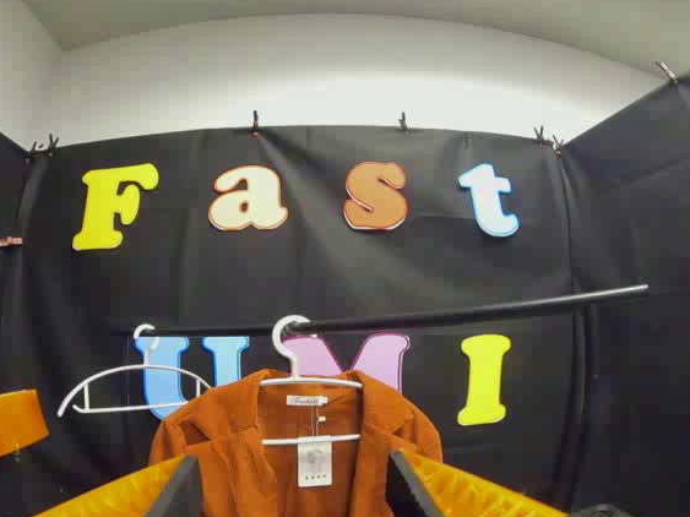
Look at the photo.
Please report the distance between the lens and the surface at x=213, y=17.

It's 1.786 m away.

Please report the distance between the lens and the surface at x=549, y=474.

It's 0.917 m away.

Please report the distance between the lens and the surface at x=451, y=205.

It's 1.181 m away.

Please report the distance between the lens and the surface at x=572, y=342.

It's 1.071 m away.

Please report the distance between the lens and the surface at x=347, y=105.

It's 1.694 m away.

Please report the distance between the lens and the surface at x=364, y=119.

It's 1.302 m away.

